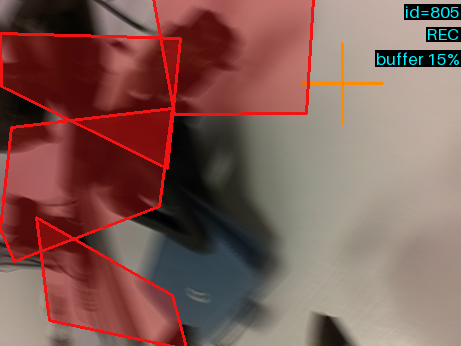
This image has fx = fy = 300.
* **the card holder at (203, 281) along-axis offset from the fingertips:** 8 centimeters
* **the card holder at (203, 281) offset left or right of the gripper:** left: 3 centimeters
